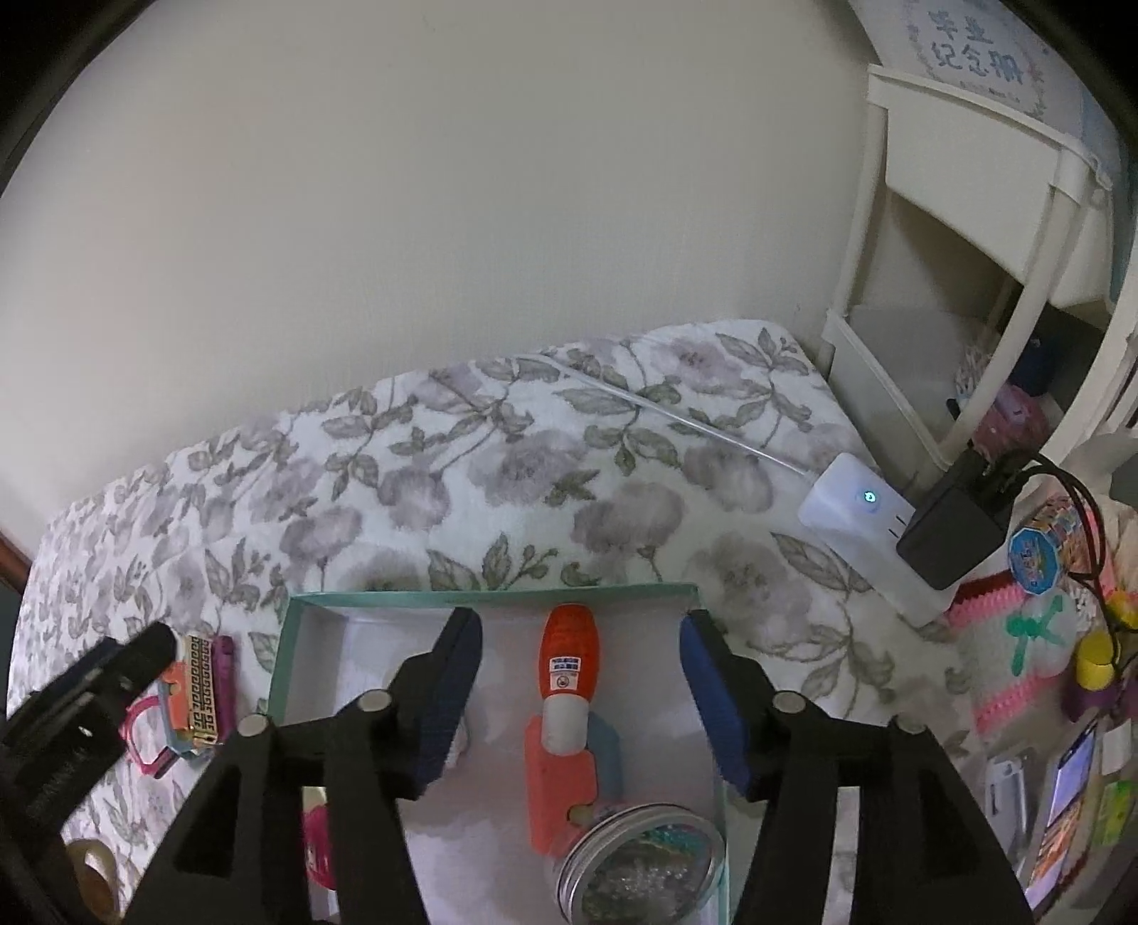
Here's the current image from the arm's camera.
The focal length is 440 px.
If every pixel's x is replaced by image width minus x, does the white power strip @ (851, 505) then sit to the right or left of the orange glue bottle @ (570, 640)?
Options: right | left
left

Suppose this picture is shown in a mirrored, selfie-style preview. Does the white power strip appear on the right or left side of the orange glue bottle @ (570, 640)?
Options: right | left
left

